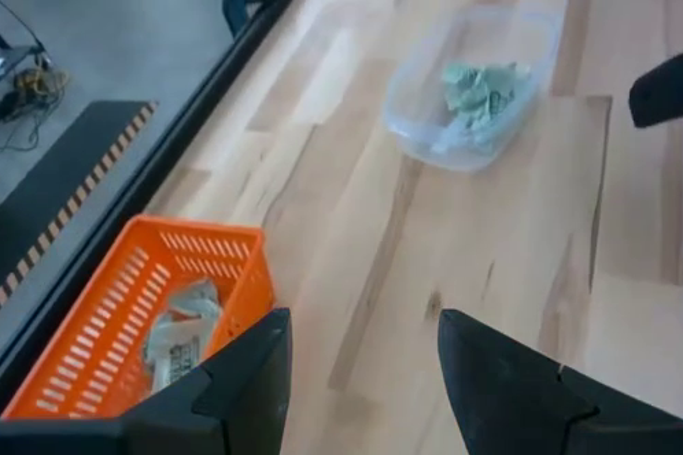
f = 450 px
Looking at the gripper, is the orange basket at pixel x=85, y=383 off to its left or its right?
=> left
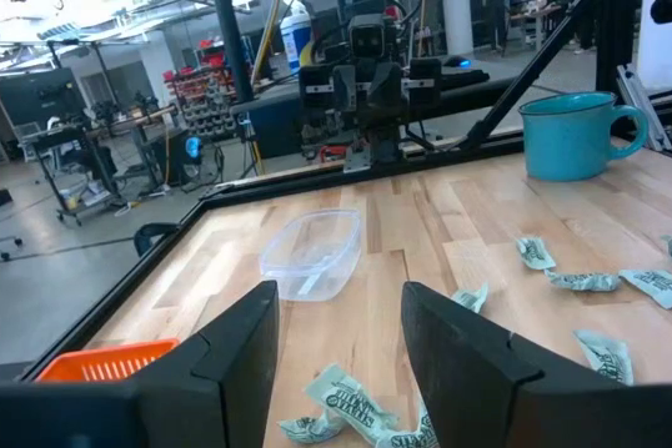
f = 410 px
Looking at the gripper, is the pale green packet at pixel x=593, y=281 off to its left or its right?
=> right
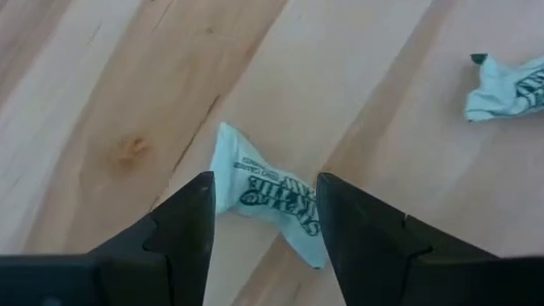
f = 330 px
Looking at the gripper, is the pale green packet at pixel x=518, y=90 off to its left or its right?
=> right
